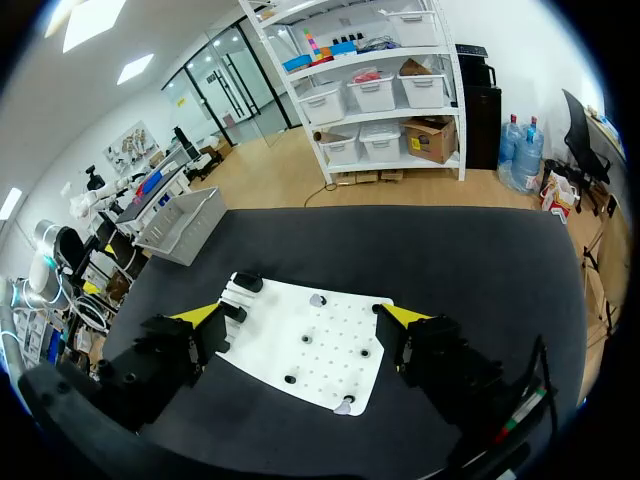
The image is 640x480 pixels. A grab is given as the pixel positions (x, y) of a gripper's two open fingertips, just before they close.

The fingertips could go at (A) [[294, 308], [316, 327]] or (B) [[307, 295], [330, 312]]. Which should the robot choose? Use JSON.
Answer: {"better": "B", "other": "misses"}

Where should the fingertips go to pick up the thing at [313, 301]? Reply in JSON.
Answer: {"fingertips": [[308, 294], [330, 312]]}

